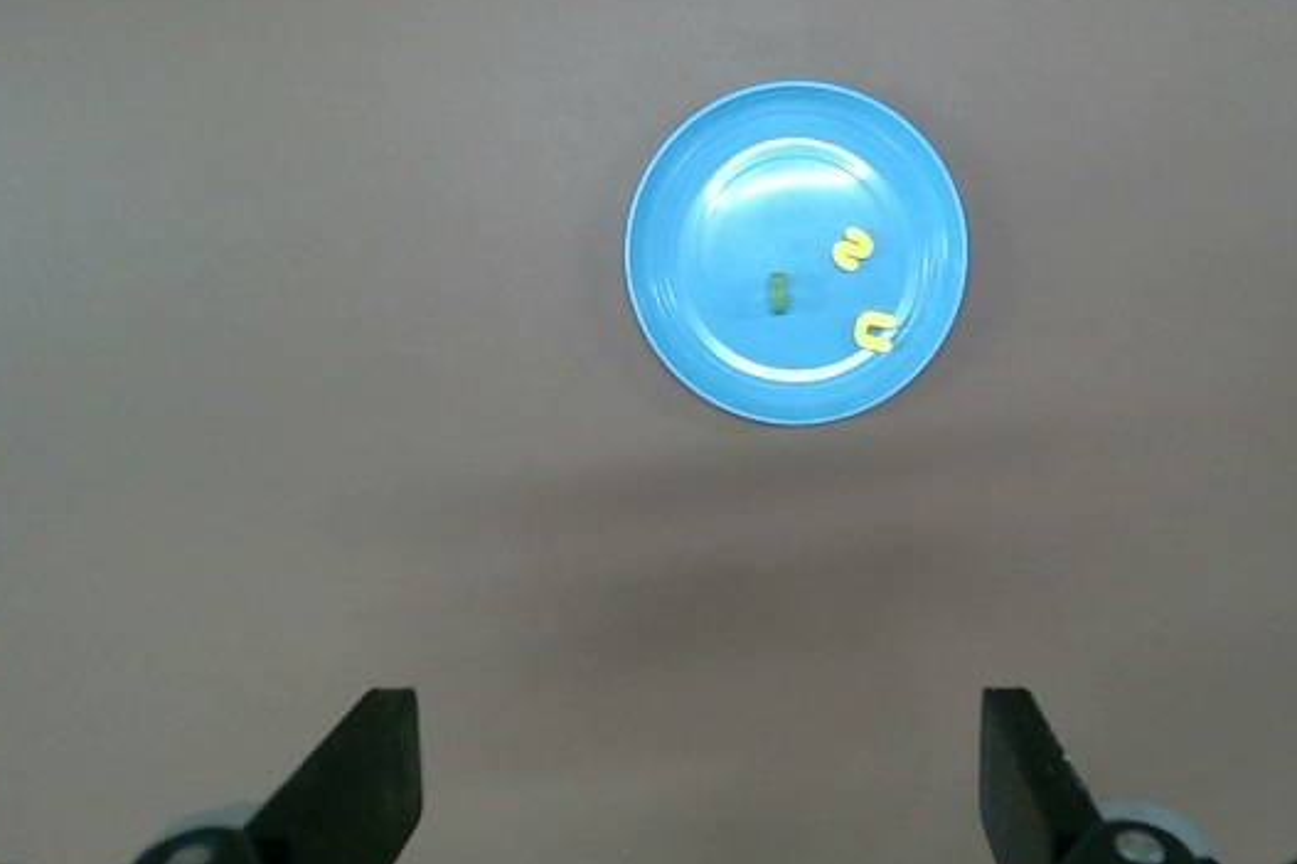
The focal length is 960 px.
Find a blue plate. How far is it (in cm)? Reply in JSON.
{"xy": [796, 240], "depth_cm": 57.1}
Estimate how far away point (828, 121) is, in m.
0.557
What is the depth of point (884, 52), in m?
0.566
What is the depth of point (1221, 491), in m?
0.601
